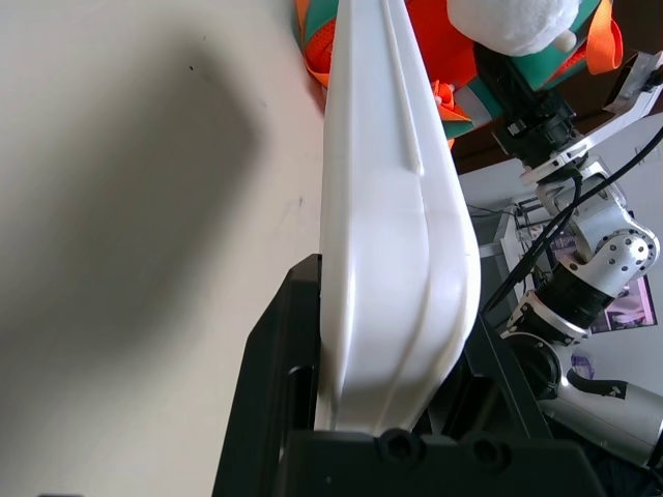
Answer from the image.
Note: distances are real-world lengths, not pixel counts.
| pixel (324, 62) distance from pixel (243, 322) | 0.26 m |
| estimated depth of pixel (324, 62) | 0.37 m |
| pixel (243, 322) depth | 0.24 m |
